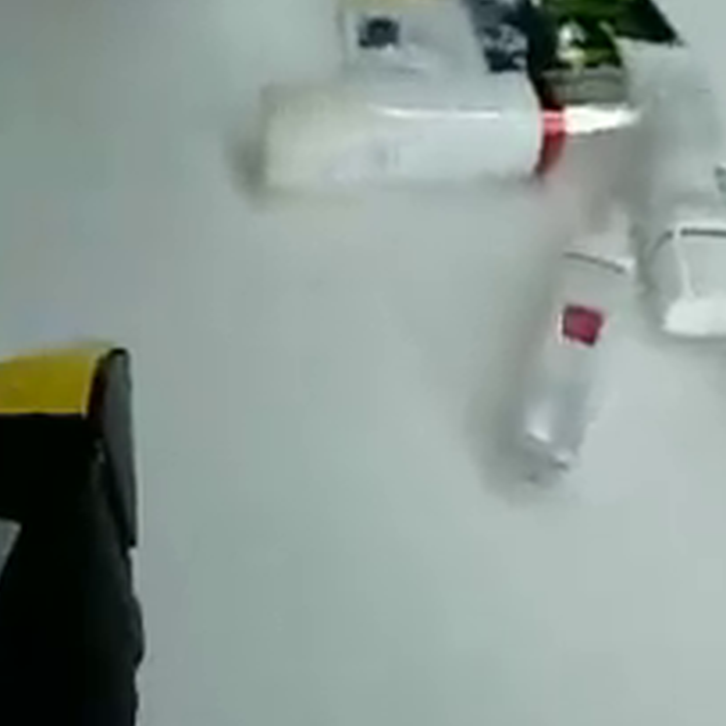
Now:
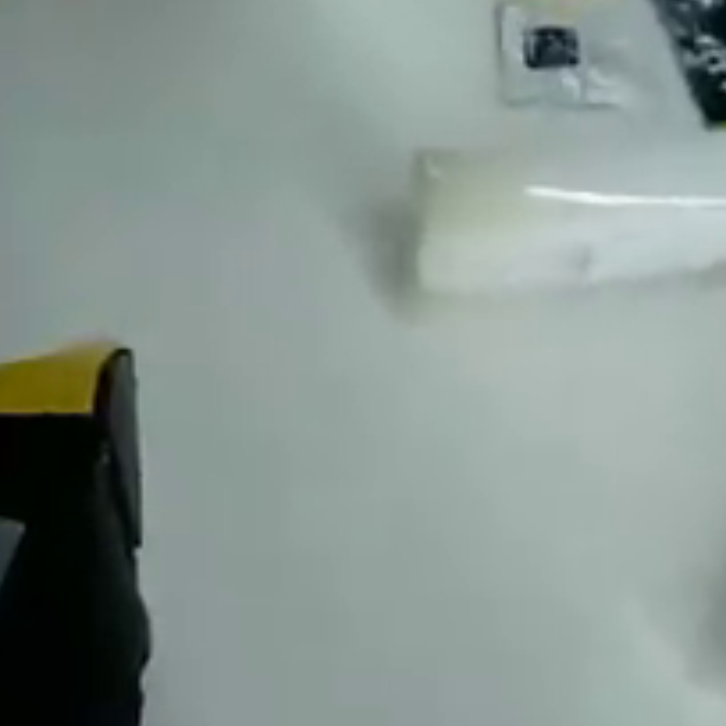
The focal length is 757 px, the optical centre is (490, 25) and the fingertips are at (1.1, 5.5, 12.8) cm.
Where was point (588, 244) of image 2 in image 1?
[386, 142]
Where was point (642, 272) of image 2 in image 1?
[436, 175]
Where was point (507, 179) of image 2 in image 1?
[328, 102]
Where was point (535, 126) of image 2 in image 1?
[358, 78]
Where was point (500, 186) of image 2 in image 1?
[323, 107]
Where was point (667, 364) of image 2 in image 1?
[456, 245]
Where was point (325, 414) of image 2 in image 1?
[194, 272]
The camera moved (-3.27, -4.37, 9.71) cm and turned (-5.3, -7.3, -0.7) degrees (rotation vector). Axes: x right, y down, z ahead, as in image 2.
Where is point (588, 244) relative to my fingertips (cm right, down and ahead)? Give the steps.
In image 1: (386, 142)
Lens distortion: small
Corrected for the turn = (386, 142) rotated by (5.3, 7.3, 0.7) degrees = (483, 70)
Disparity in y = 70 − 244 = -174 px
Pixels from centre = 70 − 25 = 45 px
Depth = (focal length × move down − pixels from centre × move ahead) ÷ disparity = (757 × (-4.37) − 45 × 9.71) ÷ (-174) = (-3308.09 − 436.95) ÷ (-174) = -3745.04 ÷ (-174) = 21.5 cm
Right of the camera ≈ 2.9 cm
Down from the camera ≈ 6.5 cm
Offset = (right, down, depth) − fingertips = (2.9, 6.5, 21.5) − (1.1, 5.5, 12.8) = (1.8, 1.0, 8.7) cm
Is that point where the fingertips would close? no
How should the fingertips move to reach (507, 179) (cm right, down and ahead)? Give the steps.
In image 1: (328, 102)
Lens distortion: small
Corrected for the turn = (328, 102) rotated by (5.3, 7.3, 0.7) degrees = (427, 29)
Disparity in y = 29 − 179 = -150 px
Pixels from centre = 29 − 25 = 4 px
Depth = (focal length × move down − pixels from centre × move ahead) ÷ disparity = (757 × (-4.37) − 4 × 9.71) ÷ (-150) = (-3308.09 − 38.84) ÷ (-150) = -3346.93 ÷ (-150) = 22.3 cm
Right of the camera = (x − centre x) × depth ÷ focal length = (507 − 490) × 22.3 ÷ 757 = 0.5 cm
Down from the camera = (y − centre y) × depth ÷ focal length = (179 − 25) × 22.3 ÷ 757 = 4.5 cm
Offset = (right, down, depth) − fingertips = (0.5, 4.5, 22.3) − (1.1, 5.5, 12.8) = (-0.6, -1.0, 9.5) cm
Is that point where the fingertips would close? no
